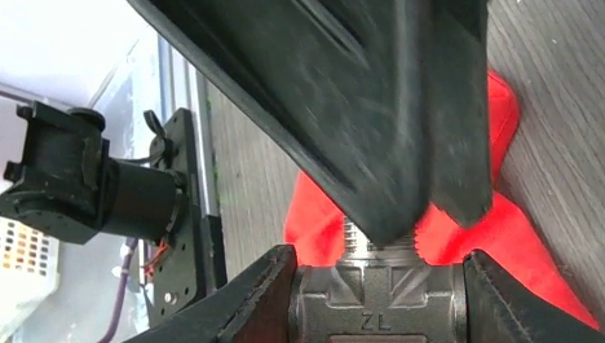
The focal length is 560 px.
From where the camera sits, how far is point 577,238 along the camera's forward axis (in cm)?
22.3

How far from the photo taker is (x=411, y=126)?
0.10 meters

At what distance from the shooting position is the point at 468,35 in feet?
0.57

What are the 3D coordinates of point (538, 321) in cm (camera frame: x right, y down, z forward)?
(3.9, 2.5, 8.7)

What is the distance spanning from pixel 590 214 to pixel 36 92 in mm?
765

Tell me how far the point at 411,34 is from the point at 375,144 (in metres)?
0.02

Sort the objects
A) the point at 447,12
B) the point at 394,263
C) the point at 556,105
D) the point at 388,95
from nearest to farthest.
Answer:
1. the point at 388,95
2. the point at 394,263
3. the point at 447,12
4. the point at 556,105

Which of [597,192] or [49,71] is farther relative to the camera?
[49,71]

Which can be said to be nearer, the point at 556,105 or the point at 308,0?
the point at 308,0

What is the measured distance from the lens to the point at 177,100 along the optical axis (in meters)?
0.60

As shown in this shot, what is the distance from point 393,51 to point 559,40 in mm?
189

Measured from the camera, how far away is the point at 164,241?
0.50 meters

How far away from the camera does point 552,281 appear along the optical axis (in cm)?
21.0

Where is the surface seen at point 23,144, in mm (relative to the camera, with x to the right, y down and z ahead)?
(-189, -18, 418)

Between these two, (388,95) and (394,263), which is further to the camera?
(394,263)

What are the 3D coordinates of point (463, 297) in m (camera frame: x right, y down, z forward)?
(0.038, 0.029, 0.126)

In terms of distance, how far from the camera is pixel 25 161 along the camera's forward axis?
41.6 cm

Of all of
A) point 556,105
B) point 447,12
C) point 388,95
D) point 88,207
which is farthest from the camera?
point 88,207

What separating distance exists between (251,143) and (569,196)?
0.28m

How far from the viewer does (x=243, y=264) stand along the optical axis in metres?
0.42

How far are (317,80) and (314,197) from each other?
0.731 feet

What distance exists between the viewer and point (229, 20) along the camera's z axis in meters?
0.12

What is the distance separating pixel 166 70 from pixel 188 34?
21.77 inches
